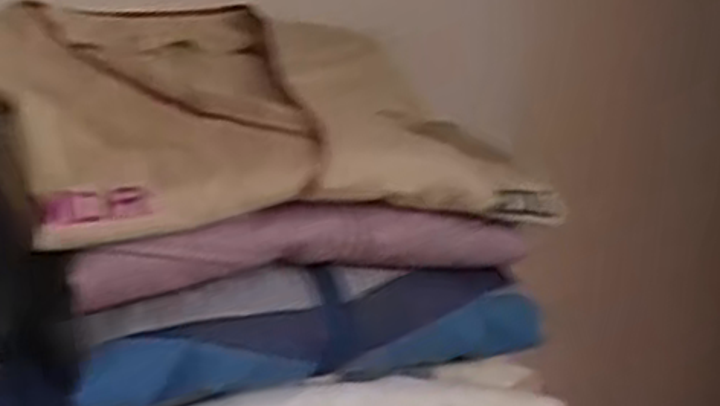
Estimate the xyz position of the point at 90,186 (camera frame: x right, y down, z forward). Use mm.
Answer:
(-112, -7, 445)

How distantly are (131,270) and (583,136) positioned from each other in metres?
0.954

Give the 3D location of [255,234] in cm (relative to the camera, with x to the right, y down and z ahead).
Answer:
(-4.8, 1.4, 49.0)

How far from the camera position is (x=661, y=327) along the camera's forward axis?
124.0 cm

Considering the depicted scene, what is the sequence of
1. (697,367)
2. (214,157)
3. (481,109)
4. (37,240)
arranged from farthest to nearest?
(697,367) > (481,109) > (214,157) > (37,240)

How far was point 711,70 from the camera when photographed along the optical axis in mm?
1160

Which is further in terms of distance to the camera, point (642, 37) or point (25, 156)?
point (642, 37)

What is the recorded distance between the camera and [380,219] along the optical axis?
0.533 m

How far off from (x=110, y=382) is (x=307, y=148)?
136 mm

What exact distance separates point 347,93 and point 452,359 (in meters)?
0.158

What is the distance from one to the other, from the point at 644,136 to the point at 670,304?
0.192 meters

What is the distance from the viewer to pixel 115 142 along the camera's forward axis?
51.0 centimetres

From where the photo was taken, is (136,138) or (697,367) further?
(697,367)

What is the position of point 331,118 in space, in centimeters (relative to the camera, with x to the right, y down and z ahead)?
(-1.5, -4.5, 57.4)

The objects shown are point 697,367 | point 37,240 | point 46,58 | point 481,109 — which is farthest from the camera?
point 697,367

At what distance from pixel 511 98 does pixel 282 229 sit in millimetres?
425

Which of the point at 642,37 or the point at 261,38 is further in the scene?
the point at 642,37

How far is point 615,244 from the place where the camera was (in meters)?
1.306

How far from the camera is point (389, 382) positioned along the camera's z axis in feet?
1.836

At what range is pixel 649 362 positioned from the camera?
125.8cm

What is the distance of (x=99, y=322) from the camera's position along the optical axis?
46.4 cm

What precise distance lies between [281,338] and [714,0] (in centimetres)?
82.7

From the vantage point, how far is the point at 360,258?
537mm
